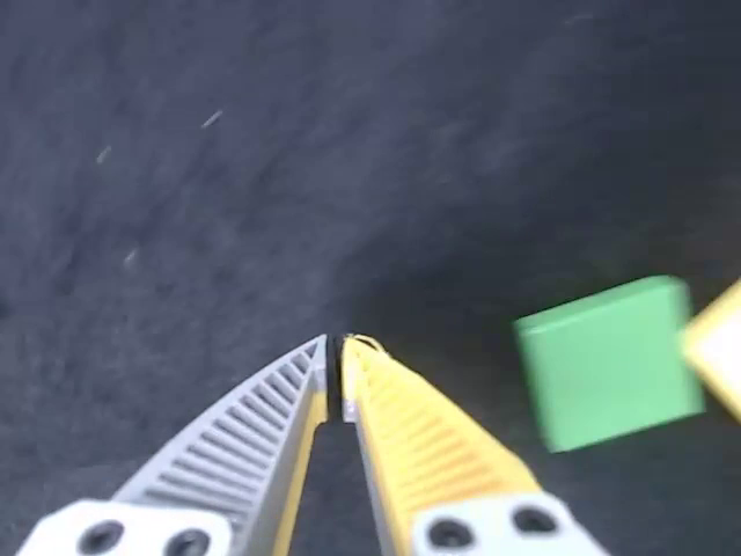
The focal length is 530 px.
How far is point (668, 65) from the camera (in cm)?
11.3
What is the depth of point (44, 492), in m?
0.155
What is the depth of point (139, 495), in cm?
8.1
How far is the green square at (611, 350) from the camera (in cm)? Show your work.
Actual size ≈ 3.6 cm
Endpoints: (594, 294), (635, 431)
Apparent size = √((635 − 594)² + (431 − 294)²) = 143 px
Depth = focal length × actual size / apparent size = 530 × 3.6 / 143 = 13.3 cm
